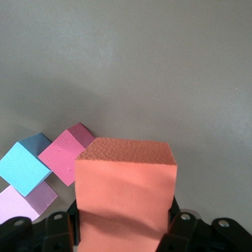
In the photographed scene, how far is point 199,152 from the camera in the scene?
12.90 inches

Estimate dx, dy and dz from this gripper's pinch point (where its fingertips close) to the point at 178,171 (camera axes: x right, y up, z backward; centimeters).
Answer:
(8.7, -1.3, -17.3)

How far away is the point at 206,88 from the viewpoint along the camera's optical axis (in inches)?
12.07

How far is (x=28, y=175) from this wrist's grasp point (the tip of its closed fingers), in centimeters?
19.0

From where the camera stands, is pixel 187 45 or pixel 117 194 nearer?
pixel 117 194

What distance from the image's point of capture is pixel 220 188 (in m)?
0.337

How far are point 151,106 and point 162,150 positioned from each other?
183 millimetres

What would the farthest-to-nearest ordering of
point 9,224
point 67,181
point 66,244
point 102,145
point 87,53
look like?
1. point 87,53
2. point 67,181
3. point 102,145
4. point 9,224
5. point 66,244

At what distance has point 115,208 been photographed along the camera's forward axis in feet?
0.394

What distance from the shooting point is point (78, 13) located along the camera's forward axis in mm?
303

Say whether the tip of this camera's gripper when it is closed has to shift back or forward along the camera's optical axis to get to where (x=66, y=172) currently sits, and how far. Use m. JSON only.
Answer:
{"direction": "forward", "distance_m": 0.125}

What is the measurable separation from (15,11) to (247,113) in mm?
384

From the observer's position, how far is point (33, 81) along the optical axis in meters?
0.329

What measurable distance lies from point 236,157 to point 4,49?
0.406 m

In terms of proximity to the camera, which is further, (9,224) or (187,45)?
(187,45)

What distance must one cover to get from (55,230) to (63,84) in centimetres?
26.0

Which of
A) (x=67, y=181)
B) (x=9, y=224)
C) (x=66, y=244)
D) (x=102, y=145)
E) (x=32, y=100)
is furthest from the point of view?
(x=32, y=100)

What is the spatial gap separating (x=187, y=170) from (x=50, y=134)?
0.775 ft

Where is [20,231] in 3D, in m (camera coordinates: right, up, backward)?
(-0.053, -0.053, -0.104)

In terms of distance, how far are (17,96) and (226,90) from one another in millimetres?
331

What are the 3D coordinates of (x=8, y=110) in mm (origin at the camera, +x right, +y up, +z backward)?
(-191, 26, -343)

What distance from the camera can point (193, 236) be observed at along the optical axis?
0.319 feet

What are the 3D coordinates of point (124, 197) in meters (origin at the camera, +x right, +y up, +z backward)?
(-0.001, -0.041, -0.118)

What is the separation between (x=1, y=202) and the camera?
310 millimetres

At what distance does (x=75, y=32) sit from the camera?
12.15 inches

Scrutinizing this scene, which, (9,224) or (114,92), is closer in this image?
(9,224)

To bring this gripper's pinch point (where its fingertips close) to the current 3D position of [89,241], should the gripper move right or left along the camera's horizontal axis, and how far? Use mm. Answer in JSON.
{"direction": "left", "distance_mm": 24}
